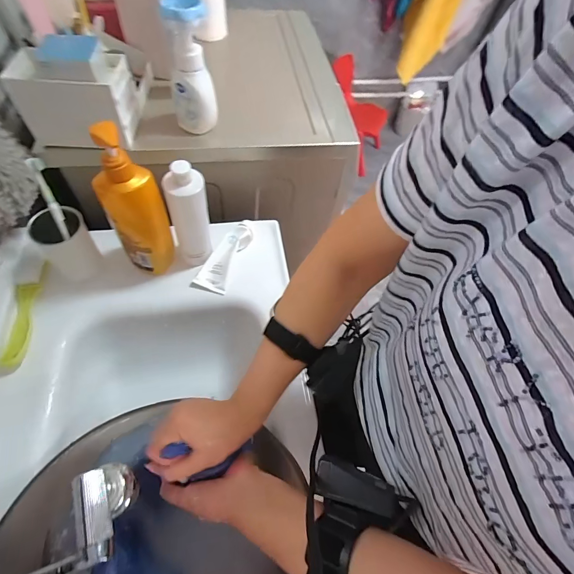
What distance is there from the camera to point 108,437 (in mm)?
470

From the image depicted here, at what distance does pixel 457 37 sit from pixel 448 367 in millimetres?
2322

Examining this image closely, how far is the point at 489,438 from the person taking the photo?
19.6cm

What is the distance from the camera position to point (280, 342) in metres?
0.367

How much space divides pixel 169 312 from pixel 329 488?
1.309 feet

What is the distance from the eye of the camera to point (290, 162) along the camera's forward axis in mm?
676

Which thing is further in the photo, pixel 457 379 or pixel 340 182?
pixel 340 182

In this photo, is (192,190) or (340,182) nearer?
(192,190)

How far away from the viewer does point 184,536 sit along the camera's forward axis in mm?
445

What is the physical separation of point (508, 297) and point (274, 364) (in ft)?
0.758

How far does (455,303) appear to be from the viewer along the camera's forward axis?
0.734 ft

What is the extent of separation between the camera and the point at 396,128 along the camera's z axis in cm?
229.6

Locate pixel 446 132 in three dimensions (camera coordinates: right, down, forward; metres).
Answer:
(0.103, -0.101, 0.227)

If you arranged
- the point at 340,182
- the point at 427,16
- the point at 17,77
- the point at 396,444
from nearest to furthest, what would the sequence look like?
the point at 396,444, the point at 17,77, the point at 340,182, the point at 427,16

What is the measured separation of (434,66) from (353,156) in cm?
182.7

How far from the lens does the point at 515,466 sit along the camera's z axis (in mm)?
180

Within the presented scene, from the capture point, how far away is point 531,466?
0.173 m

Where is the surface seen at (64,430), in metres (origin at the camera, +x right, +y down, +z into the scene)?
(-0.356, 0.228, 0.487)

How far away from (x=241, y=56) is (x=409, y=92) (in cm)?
165.0

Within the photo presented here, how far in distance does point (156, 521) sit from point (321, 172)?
0.693 meters

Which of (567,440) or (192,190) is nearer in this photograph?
(567,440)

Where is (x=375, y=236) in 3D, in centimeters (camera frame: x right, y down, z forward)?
(8.0, -4.6, 31.0)

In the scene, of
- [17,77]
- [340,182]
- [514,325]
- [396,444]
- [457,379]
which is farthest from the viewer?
[340,182]
